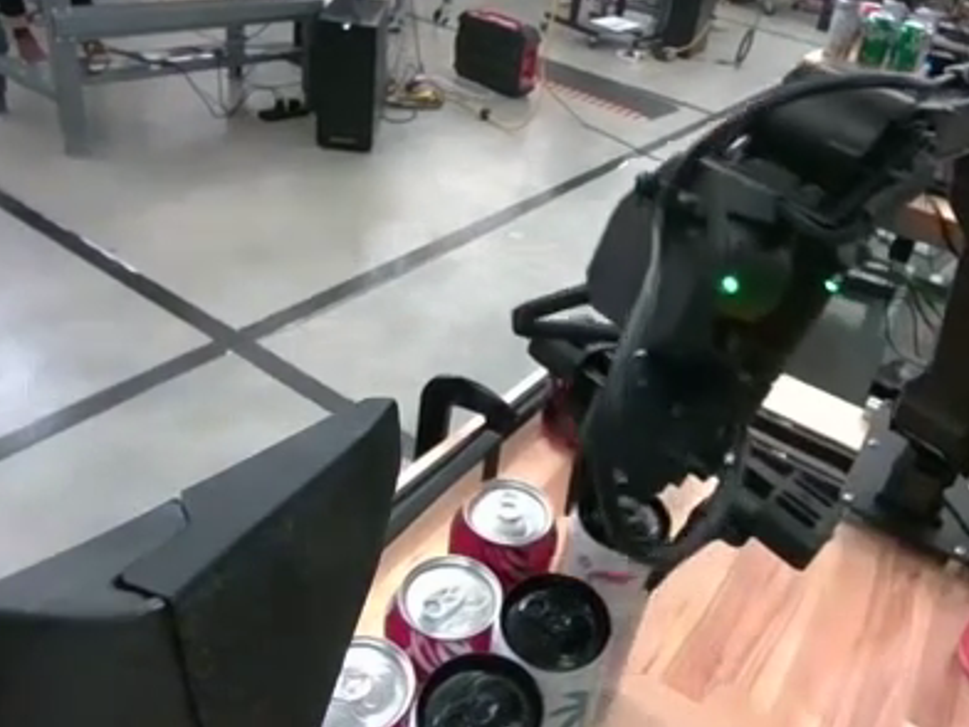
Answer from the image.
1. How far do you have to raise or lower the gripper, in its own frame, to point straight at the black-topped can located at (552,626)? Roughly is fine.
For the arm to point straight at the black-topped can located at (552,626), its up/down shift in gripper coordinates is 0.22 m down.
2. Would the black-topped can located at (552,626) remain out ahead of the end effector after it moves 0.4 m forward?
No.
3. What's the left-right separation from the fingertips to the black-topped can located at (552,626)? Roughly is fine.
Probably 0.03 m to the left.
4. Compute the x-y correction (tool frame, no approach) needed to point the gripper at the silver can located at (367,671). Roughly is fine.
The offset is 0.12 m to the left and 0.24 m down.
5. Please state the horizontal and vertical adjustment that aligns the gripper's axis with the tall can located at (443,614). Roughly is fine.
Just 0.09 m to the left and 0.24 m down.
